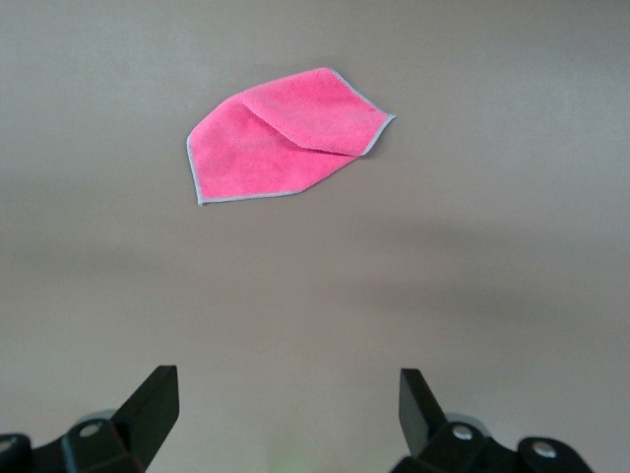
Is the pink towel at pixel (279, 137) further left than the gripper is?
(a) No
(b) Yes
b
In gripper-forward terms, how far away is the pink towel from the tips?
(a) 56.2 centimetres
(b) 34.7 centimetres
(c) 91.0 centimetres
b
